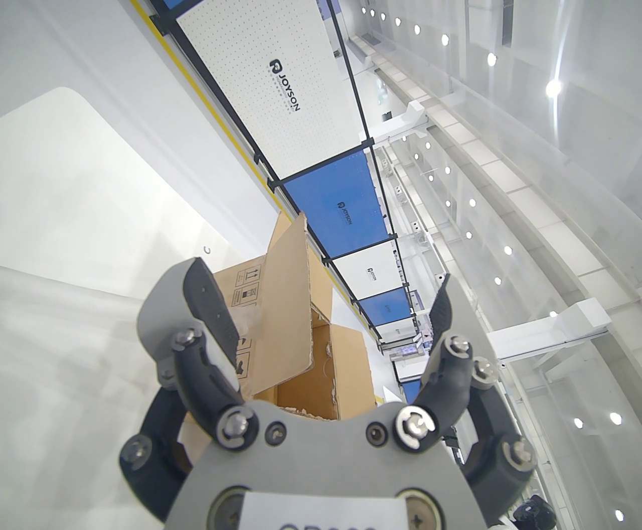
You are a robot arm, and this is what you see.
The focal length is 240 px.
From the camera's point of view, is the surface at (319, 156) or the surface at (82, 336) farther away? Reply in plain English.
Of the surface at (82, 336) and the surface at (319, 156), the one farther from the camera is the surface at (319, 156).

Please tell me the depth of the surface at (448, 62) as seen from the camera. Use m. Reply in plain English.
The distance between the lens and the surface at (448, 62) is 5.90 m.

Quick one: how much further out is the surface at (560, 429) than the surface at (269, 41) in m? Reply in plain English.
Along the optical axis, the surface at (560, 429) is offset behind the surface at (269, 41) by 3.35 m.

